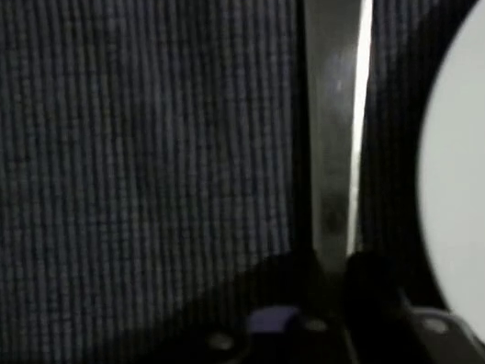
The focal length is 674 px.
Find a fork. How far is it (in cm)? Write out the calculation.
Pixel: (337, 99)
Edges: (306, 120), (364, 120)
Apparent span = 364 - 306 = 58 px
True span ≈ 1.4 cm
Distance = focal length · true span / apparent span = 674 · 1.4 / 58 = 16.3 cm
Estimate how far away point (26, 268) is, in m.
0.17
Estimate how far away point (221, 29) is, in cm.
16.7
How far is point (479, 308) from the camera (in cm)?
16.0
